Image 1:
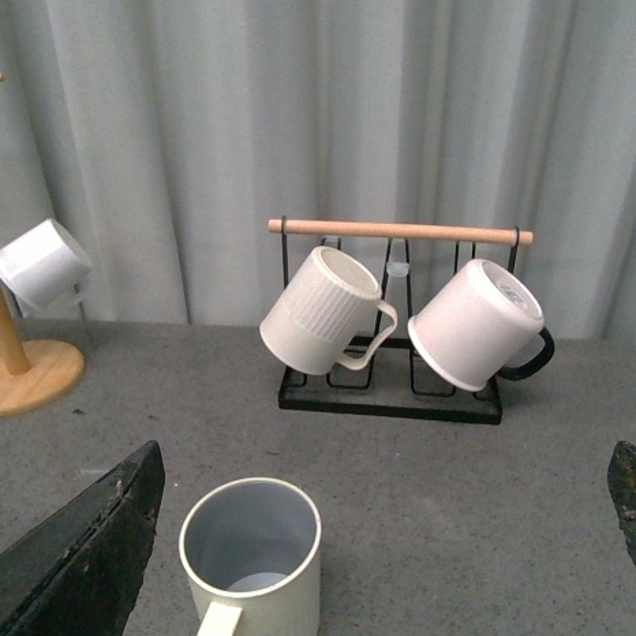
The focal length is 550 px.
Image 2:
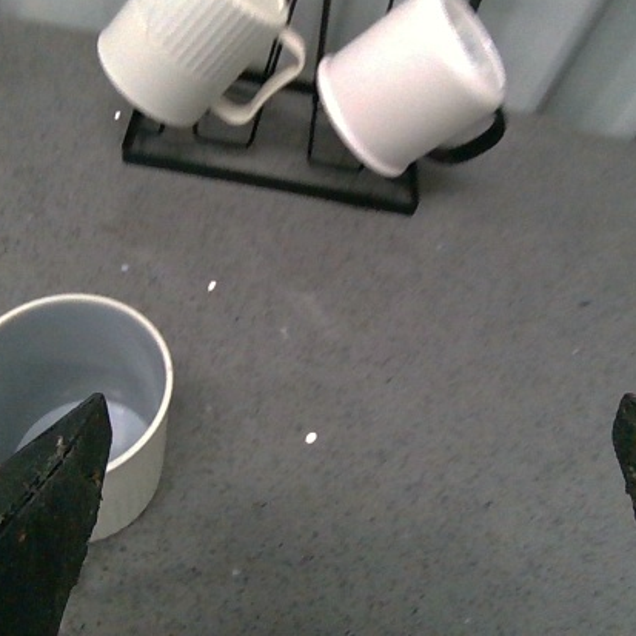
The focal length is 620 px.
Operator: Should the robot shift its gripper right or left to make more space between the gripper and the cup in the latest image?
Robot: right
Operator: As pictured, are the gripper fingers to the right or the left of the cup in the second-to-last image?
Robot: left
